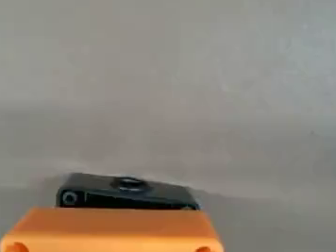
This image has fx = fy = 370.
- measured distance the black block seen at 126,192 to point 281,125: 10 cm.
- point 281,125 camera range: 21 cm.
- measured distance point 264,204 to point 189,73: 9 cm.
